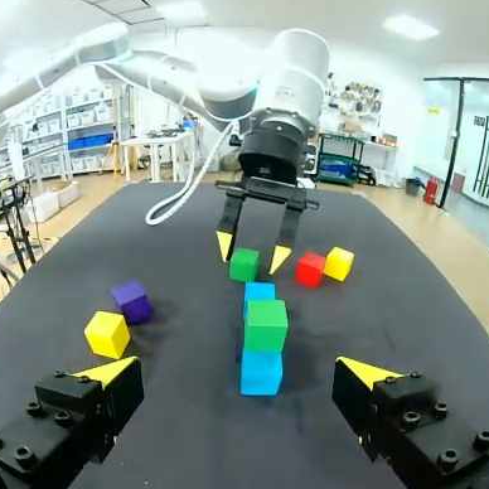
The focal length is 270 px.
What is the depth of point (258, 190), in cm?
32.2
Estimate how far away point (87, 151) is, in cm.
364.4
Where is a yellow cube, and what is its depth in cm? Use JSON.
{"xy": [106, 330], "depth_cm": 20.4}
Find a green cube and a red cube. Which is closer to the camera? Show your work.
Green cube: pixel (266, 322), depth ~ 19.0 cm
Red cube: pixel (310, 264), depth ~ 32.2 cm
Comparison: 19.0 < 32.2
Closer to the camera: green cube
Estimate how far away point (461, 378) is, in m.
0.197
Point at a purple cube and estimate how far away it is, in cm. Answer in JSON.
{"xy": [129, 295], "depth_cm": 24.7}
